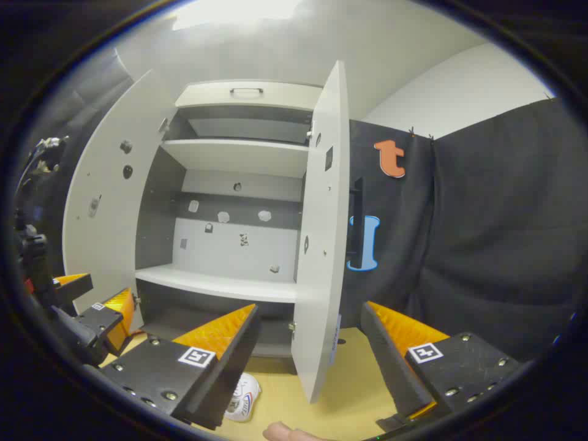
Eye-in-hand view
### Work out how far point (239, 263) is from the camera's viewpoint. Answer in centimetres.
Around 73.9 centimetres.

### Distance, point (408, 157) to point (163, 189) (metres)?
The distance is about 1.334 metres.

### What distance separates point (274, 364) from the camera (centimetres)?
Looks like 47.7 centimetres.

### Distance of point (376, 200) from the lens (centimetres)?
102.2 centimetres, roughly.

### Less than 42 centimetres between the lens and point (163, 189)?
no

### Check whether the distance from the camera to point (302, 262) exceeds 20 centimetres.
yes

